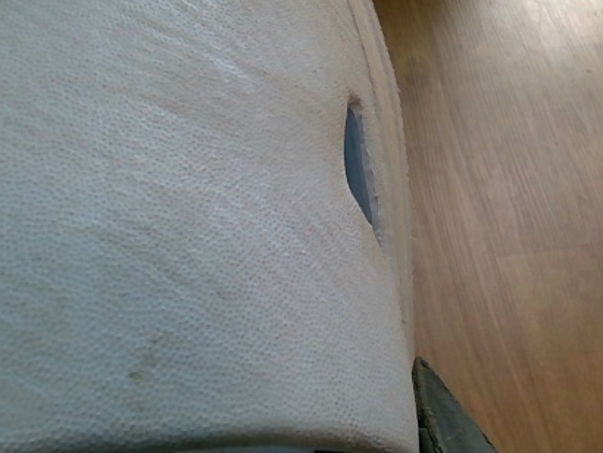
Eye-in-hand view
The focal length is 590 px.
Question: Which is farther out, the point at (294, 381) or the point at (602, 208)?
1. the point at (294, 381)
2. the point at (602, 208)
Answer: 2

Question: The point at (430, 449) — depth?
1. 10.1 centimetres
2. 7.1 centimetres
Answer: 2

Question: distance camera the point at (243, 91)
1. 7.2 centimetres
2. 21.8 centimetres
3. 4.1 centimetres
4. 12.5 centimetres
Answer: 1

